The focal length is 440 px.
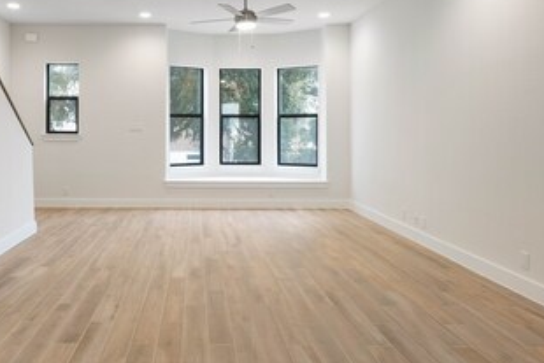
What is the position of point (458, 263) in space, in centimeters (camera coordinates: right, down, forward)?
(157, 68, 443)

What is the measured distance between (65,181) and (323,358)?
5.41 m

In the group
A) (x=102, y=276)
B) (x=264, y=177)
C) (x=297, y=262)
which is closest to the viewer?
(x=102, y=276)

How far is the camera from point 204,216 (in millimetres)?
6376

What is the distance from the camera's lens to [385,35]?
19.0 ft

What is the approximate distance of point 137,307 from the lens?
9.77 ft

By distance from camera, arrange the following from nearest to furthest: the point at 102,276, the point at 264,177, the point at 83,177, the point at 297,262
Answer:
1. the point at 102,276
2. the point at 297,262
3. the point at 83,177
4. the point at 264,177

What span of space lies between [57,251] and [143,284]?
1.37m

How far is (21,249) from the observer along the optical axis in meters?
4.17

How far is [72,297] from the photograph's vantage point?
308 centimetres

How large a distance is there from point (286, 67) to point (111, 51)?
3086mm

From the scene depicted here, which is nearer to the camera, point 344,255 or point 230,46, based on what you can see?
point 344,255

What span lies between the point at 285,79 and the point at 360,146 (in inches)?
77.8

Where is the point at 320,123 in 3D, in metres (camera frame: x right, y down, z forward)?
(0.73, -1.01, 7.59)

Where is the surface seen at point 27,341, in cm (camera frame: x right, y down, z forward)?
(-138, 89, 239)

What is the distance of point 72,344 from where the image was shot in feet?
7.87

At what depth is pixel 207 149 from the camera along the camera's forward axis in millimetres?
7874

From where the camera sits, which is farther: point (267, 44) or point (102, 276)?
point (267, 44)

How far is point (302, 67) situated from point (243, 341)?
595 cm

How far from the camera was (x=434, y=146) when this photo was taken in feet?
15.7

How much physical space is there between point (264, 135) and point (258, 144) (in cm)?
19

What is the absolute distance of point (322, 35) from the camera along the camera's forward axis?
726 centimetres
